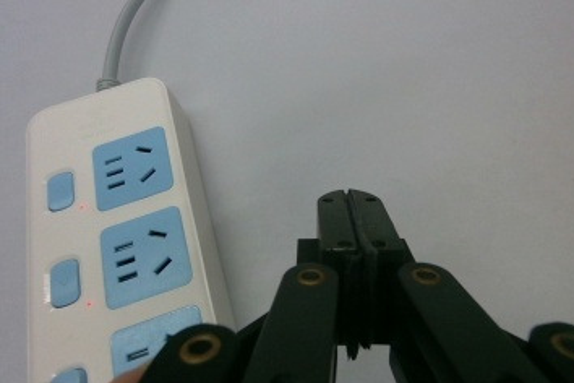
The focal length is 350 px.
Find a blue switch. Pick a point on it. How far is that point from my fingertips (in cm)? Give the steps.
Where the fingertips would meet: at (347, 218), depth ≈ 11.4 cm
Blue switch: at (65, 288), depth ≈ 13.7 cm
Ahead = object depth − fingertip depth = 13.7 − 11.4 = 2.3 cm
Right of the fingertips ≈ -10.9 cm
Down from the fingertips ≈ 2.9 cm
Total distance = √(ahead² + right² + down²) = √(2.3² + (-10.9)² + 2.9²) = 11.5 cm
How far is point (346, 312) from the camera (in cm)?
7.9
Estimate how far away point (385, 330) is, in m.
0.08
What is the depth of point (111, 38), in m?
0.21
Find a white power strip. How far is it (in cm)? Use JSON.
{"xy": [127, 279], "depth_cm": 13.6}
